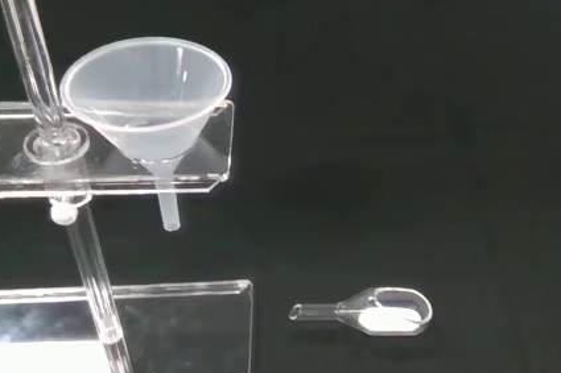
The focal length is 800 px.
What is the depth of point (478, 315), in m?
0.618
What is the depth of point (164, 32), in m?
0.902
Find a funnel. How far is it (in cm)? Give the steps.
Pixel: (148, 92)
Opposite edges: (120, 150), (226, 64)
Apparent span = sqrt((226 - 120)^2 + (150 - 64)^2) = 136 px
True span: about 7.6 cm
Depth = focal length * true span / apparent span = 800 * 7.6 / 136 = 44.7 cm
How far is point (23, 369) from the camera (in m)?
0.559
